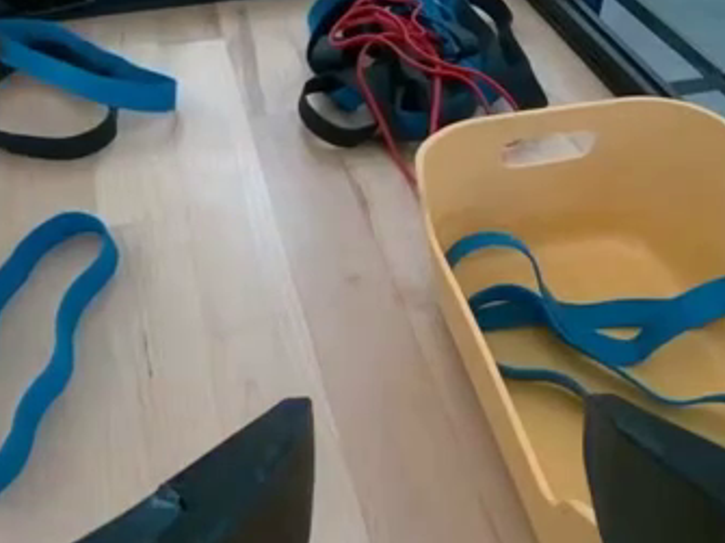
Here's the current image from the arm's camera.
(1) Sideways, where's the yellow basket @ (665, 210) compared to the fingertips? I need it in inches. Just the number. Count left as positive.
Solution: -5.1
